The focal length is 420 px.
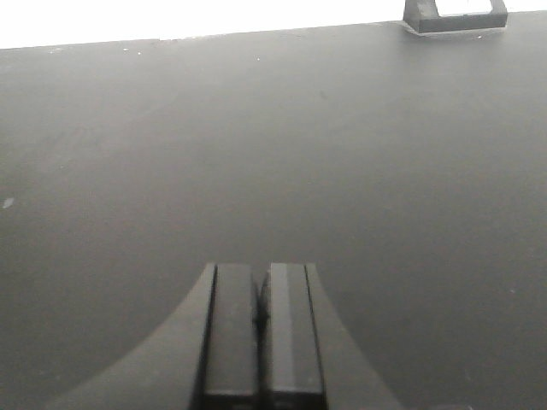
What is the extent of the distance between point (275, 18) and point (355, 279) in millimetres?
691

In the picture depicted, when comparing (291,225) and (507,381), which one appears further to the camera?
(291,225)

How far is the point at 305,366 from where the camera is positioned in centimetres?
7.8

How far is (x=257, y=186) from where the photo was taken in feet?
1.256

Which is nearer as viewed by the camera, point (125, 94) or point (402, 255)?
point (402, 255)

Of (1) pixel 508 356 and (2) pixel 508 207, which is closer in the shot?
(1) pixel 508 356

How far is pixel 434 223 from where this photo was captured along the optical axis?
0.325 metres

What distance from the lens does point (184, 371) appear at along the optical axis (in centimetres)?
7.2

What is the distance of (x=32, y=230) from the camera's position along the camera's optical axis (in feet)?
1.151

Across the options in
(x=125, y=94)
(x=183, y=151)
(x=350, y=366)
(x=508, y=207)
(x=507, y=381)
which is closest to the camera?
(x=350, y=366)

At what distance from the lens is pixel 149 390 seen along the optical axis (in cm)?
6.7

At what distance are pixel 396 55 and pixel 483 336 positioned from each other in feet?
1.651

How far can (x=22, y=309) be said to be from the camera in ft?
0.914

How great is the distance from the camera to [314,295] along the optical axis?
99 mm

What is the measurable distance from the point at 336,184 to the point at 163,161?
0.583ft

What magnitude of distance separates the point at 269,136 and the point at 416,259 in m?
0.222

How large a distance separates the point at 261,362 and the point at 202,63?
654mm

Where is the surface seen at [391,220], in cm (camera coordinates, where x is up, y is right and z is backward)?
(-2.7, 10.0, -33.0)

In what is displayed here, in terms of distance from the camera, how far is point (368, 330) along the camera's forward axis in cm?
24.8

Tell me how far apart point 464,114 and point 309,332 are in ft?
1.483

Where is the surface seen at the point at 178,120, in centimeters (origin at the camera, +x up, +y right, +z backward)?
(7.9, -10.4, -51.1)

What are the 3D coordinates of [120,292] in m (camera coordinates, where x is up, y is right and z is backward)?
(-0.072, -0.097, -0.287)

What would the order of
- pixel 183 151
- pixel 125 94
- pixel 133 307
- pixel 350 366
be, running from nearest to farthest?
pixel 350 366
pixel 133 307
pixel 183 151
pixel 125 94
